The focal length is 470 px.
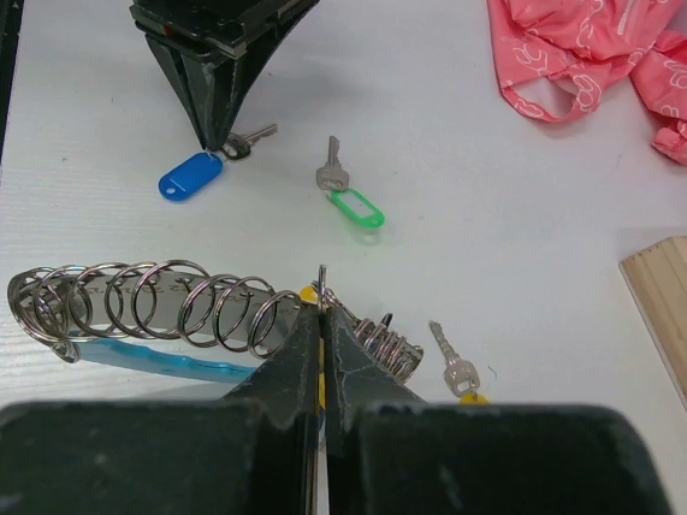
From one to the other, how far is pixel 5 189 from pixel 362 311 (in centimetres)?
22.7

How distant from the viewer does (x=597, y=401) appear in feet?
1.145

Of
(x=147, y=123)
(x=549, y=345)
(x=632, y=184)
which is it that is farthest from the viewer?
(x=632, y=184)

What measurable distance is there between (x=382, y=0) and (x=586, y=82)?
217mm

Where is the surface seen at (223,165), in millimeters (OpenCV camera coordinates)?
(-83, -64, 323)

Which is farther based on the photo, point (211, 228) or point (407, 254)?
point (407, 254)

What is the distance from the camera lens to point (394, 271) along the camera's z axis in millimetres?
335

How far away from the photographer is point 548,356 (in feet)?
1.151

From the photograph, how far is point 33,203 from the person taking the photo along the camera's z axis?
0.874 feet

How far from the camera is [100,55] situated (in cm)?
32.7

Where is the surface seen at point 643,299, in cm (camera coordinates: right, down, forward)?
(25.5, 3.5, 40.4)

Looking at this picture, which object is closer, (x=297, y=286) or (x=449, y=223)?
(x=297, y=286)

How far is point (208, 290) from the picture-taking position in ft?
0.449

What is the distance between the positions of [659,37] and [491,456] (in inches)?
29.15

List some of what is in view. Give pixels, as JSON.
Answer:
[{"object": "keyring", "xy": [143, 303]}, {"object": "light-blue sleeve", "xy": [149, 360]}]

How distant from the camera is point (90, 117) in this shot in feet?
0.996

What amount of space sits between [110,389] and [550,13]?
53.9cm

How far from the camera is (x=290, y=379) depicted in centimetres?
8.7
